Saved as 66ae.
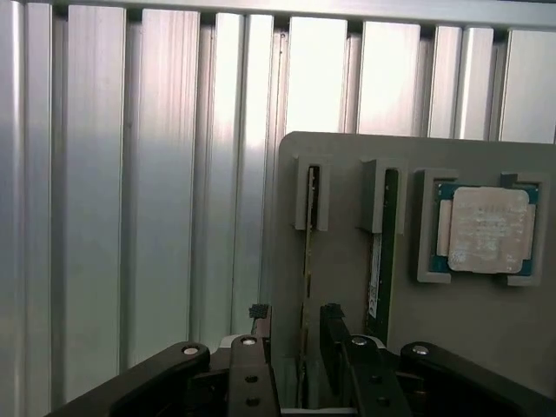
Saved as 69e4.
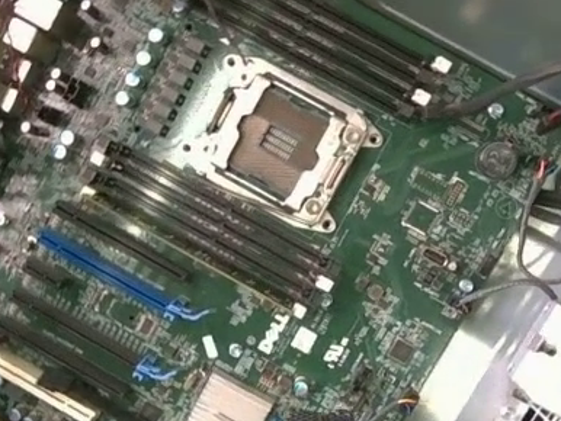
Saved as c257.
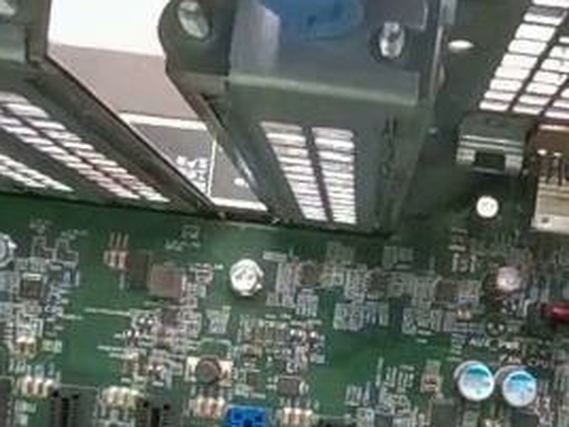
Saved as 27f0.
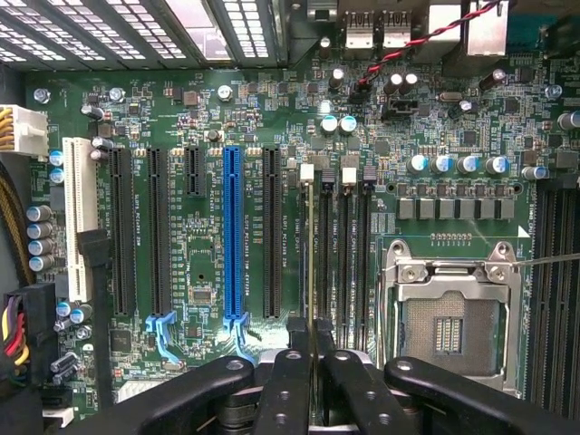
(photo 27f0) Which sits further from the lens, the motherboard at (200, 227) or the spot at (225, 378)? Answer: motherboard at (200, 227)
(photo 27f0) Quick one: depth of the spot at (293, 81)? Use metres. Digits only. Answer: 0.188
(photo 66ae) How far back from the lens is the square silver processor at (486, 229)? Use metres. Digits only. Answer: 0.170
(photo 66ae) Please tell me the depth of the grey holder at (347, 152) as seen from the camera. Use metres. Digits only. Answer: 0.180
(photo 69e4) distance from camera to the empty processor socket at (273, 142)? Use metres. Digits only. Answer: 0.337
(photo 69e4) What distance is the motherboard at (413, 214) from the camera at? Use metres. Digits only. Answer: 0.332
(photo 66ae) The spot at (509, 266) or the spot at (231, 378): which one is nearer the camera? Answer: spot at (231, 378)
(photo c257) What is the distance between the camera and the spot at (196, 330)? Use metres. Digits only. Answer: 0.196
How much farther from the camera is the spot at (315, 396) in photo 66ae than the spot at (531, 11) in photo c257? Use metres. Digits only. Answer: 0.066
